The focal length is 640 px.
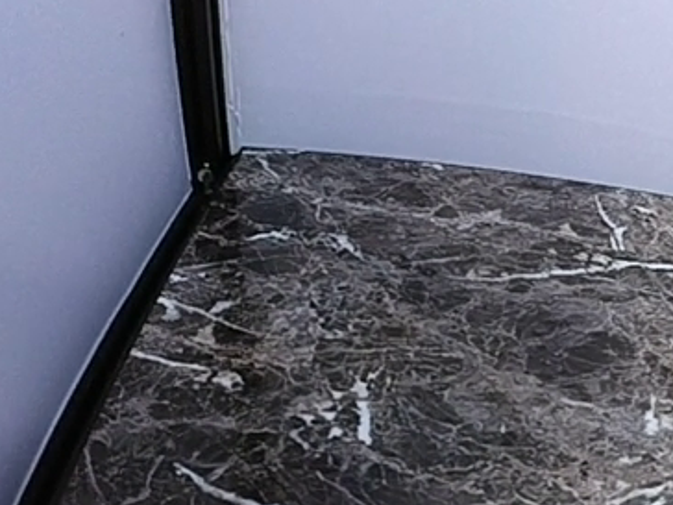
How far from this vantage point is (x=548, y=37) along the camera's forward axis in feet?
1.460

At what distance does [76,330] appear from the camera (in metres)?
0.358

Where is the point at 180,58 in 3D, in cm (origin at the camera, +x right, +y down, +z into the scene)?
(-12.5, -15.5, 48.0)

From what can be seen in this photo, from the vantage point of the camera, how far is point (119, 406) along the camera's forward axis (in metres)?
0.304

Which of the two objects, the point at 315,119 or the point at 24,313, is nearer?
the point at 24,313

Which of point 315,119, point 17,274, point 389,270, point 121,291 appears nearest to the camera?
point 17,274

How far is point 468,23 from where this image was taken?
0.453m

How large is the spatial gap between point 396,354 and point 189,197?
258 mm

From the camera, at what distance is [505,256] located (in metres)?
0.398

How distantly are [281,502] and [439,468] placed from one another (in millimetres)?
72

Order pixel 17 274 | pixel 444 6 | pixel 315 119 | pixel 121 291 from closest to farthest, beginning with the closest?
pixel 17 274 → pixel 121 291 → pixel 444 6 → pixel 315 119

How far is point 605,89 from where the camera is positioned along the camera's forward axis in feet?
1.504

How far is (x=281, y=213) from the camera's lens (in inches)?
17.18

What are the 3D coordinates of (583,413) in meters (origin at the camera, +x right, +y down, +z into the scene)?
(0.124, 0.080, 0.294)

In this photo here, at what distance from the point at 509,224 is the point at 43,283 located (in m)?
0.298

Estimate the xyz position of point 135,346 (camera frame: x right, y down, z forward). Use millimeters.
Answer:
(-112, 50, 337)

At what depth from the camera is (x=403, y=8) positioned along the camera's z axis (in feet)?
1.494

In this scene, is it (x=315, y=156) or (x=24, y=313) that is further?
(x=315, y=156)

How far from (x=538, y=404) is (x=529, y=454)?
3.2 centimetres

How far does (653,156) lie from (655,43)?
99mm

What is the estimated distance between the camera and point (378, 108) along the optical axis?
20.01 inches

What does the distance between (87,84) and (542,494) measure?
0.335 metres

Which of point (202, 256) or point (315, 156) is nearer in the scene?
point (202, 256)
